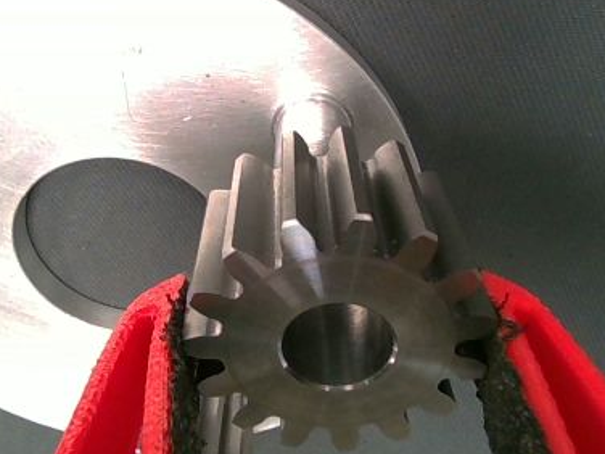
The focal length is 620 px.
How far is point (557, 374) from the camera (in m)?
0.07
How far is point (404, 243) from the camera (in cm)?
7.5
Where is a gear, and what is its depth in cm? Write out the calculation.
Location: (337, 337)
Opposite edges: (255, 157), (388, 435)
Size in pixels = √((388 − 255)² + (435 − 157)²) = 308 px
Real size ≈ 4.5 cm
Depth = focal length × real size ÷ size in pixels = 620 × 4.5 ÷ 308 = 9.1 cm
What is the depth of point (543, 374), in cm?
7.3
